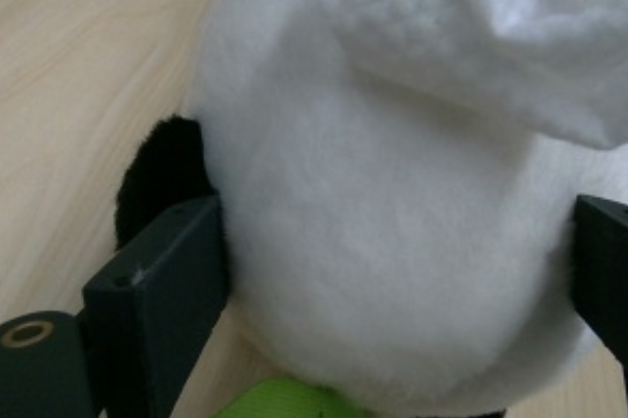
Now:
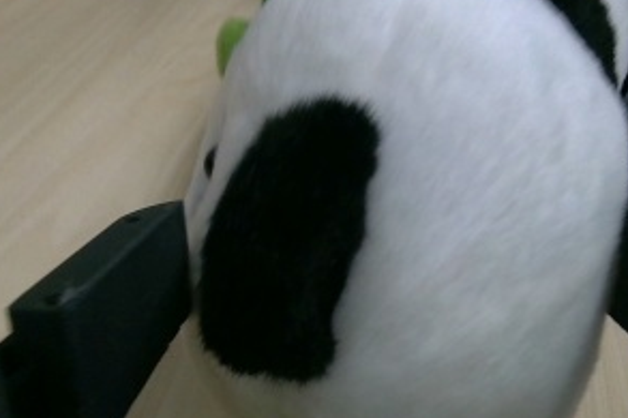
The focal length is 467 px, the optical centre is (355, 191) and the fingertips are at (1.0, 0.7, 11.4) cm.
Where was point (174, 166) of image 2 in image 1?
[118, 109]
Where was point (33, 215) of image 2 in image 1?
out of view
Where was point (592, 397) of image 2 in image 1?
[565, 390]
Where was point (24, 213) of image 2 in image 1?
out of view
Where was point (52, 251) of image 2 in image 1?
out of view
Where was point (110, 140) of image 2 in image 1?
[42, 75]
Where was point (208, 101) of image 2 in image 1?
[164, 39]
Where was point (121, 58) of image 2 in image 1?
out of view
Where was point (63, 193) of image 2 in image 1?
out of view
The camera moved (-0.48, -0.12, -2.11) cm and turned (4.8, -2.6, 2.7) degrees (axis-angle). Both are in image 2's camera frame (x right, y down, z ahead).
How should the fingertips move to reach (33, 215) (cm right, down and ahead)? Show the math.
In image 1: out of view, so can't triangulate
Depth by eye ≈ 18.2 cm
Right of the camera ≈ -12.7 cm
Down from the camera ≈ 1.0 cm
Offset = (right, down, depth) - fingertips = (-12.7, 1.0, 18.2) - (1.0, 0.7, 11.4) = (-13.7, 0.3, 6.8) cm
Would closing now pinch that exact spot? no
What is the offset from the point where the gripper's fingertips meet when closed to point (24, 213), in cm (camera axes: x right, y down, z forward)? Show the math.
In image 1: out of view, so can't triangulate
Depth by eye ≈ 18.2 cm
Right of the camera ≈ -13.1 cm
Down from the camera ≈ 0.9 cm
Offset = (right, down, depth) - fingertips = (-13.1, 0.9, 18.2) - (1.0, 0.7, 11.4) = (-14.1, 0.2, 6.8) cm
Would closing now pinch that exact spot? no
